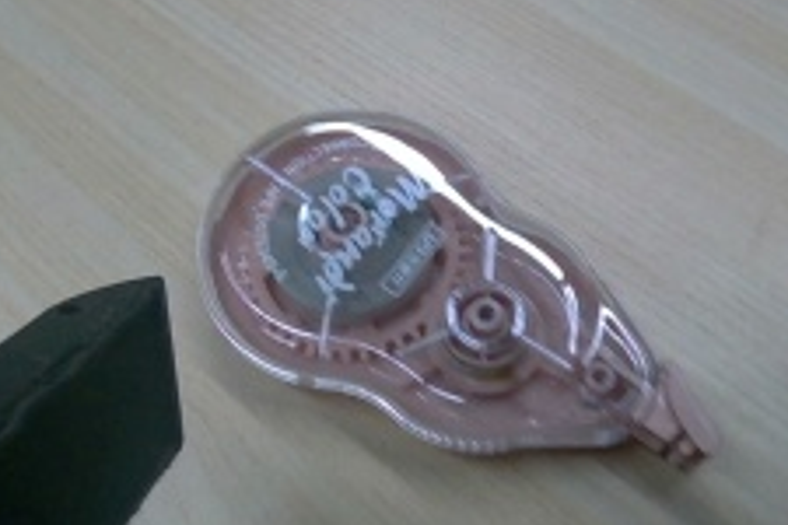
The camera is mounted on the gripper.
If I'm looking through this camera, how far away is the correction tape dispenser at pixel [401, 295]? Approx. 128 mm
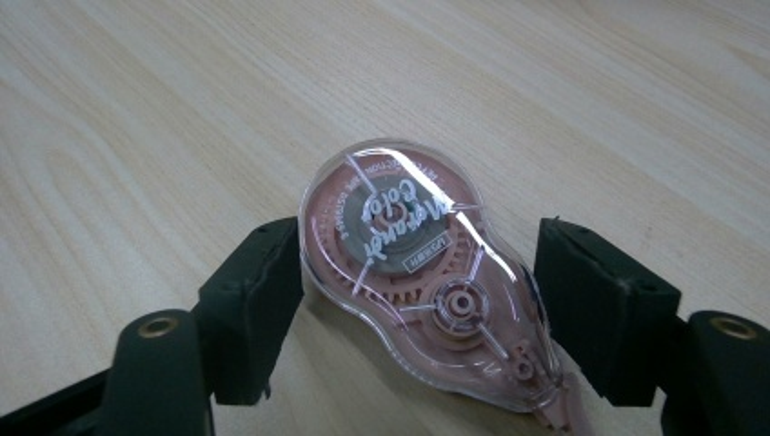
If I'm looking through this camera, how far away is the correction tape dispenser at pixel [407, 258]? Approx. 102 mm
